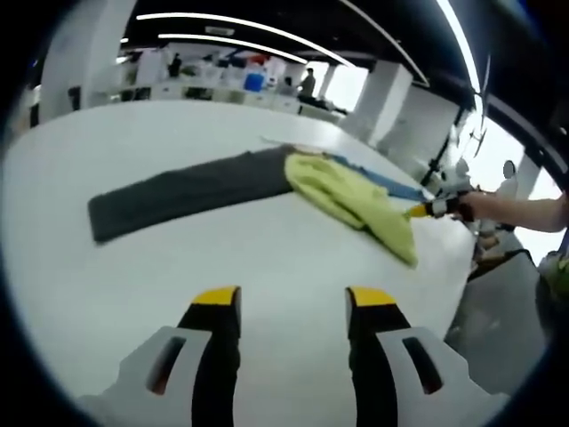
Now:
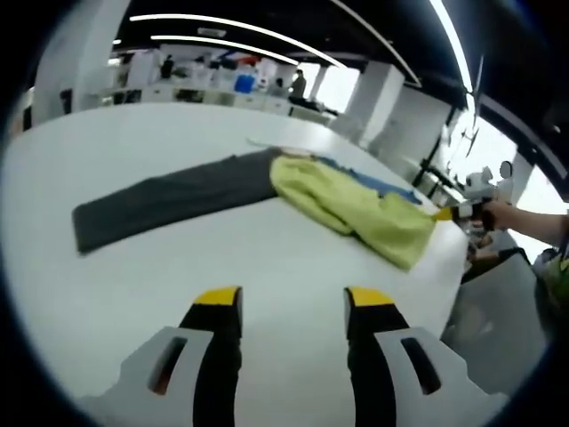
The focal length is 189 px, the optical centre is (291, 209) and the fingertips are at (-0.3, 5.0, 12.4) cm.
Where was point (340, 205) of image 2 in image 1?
[354, 200]
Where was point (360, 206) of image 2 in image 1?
[372, 203]
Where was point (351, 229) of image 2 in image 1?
[364, 224]
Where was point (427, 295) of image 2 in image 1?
[433, 292]
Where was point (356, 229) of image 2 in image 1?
[369, 224]
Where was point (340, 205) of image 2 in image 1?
[353, 200]
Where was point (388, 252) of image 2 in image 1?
[398, 247]
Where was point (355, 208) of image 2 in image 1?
[367, 204]
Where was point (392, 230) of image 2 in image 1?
[401, 227]
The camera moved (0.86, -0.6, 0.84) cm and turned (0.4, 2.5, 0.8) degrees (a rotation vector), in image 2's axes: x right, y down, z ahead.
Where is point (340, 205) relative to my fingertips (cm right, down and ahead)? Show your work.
In image 1: (354, 200)
Lens distortion: small
With the camera's turn undone = (354, 200) rotated by (-0.4, -2.5, -0.8) degrees = (345, 201)
Parallax in x = 345 - 340 = 5 px, too small to triangulate
Estimated depth ≈ 30.4 cm
Right of the camera ≈ 8.1 cm
Down from the camera ≈ -0.8 cm
Offset = (right, down, depth) - fingertips = (8.1, -0.8, 30.4) - (-0.3, 5.0, 12.4) = (8.4, -5.8, 18.0) cm
If I closed now, would that point be between the fingertips? no
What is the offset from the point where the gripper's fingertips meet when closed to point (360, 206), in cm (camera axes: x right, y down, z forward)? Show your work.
In image 1: (372, 203)
Lens distortion: small
With the camera's turn undone = (372, 203) rotated by (-0.4, -2.5, -0.8) degrees = (362, 203)
Parallax in y = 203 - 206 = -3 px, too small to triangulate
Estimated depth ≈ 29.8 cm
Right of the camera ≈ 11.3 cm
Down from the camera ≈ -0.5 cm
Offset = (right, down, depth) - fingertips = (11.3, -0.5, 29.8) - (-0.3, 5.0, 12.4) = (11.6, -5.5, 17.4) cm
If I closed now, would that point be between the fingertips? no
